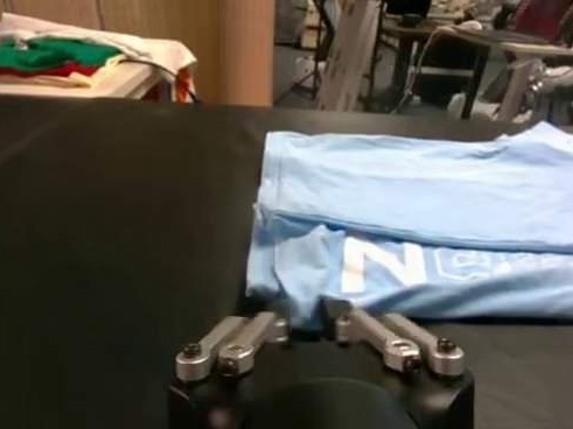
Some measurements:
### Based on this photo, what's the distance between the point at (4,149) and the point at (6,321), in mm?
303 mm.

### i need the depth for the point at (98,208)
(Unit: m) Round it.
0.33 m.

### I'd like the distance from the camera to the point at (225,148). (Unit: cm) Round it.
47 cm.

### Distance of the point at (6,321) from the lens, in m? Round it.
0.22 m.

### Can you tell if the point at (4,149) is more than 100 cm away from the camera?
No.

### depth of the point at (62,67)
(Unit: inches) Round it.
26 in.

